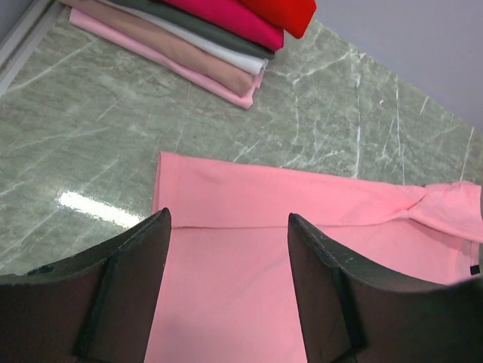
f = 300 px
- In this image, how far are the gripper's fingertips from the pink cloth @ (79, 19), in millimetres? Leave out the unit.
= 348
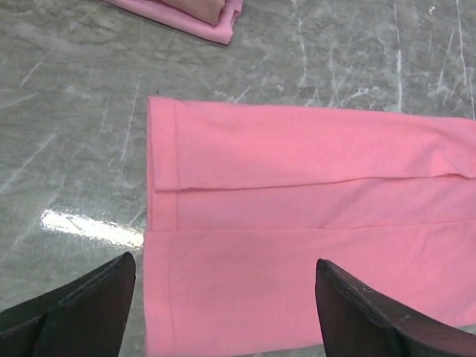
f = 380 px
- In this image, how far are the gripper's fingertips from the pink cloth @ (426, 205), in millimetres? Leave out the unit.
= 341
